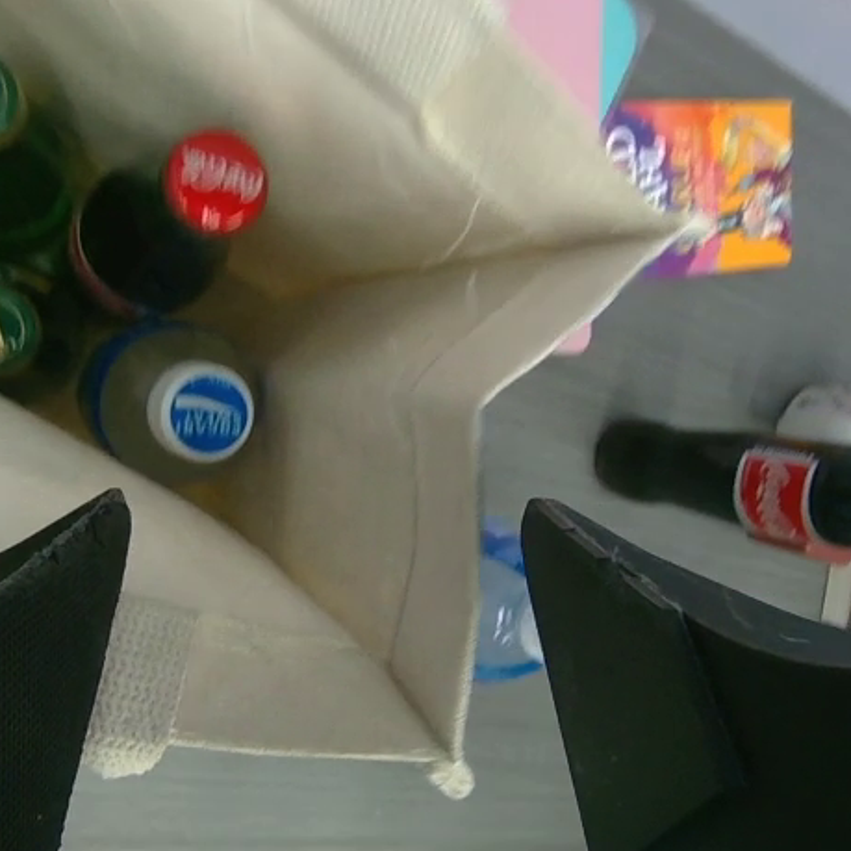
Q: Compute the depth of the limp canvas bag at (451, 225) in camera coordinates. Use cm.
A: 20 centimetres
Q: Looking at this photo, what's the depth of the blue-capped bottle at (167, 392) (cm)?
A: 22 centimetres
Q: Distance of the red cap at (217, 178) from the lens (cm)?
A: 18 centimetres
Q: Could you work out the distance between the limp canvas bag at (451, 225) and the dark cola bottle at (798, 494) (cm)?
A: 32 centimetres
